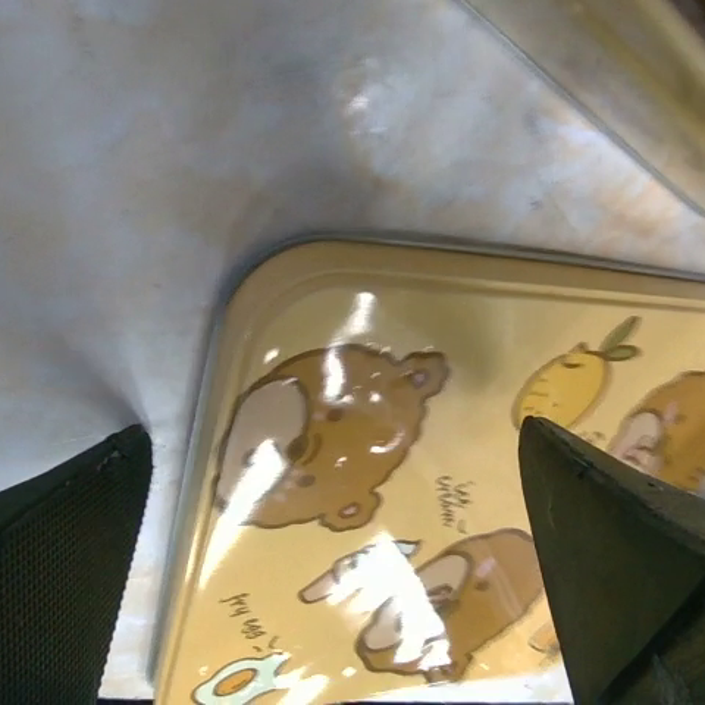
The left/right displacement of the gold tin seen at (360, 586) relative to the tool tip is 0.8 cm right.
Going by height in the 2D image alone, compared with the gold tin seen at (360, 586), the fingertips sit higher.
